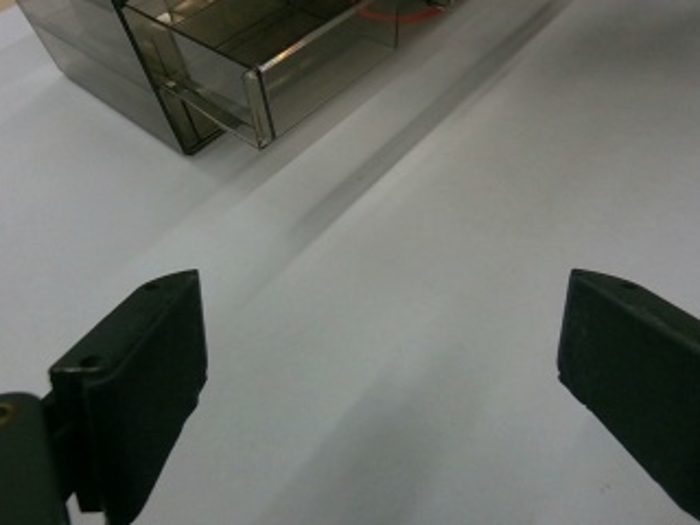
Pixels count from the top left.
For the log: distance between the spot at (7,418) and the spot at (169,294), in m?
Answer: 0.032
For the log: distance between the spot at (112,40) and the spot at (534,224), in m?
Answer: 0.190
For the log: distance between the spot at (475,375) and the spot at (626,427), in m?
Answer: 0.076
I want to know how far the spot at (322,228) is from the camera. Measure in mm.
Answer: 196
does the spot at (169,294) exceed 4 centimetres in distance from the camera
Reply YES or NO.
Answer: YES
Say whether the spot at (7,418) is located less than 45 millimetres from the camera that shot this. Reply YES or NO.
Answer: NO
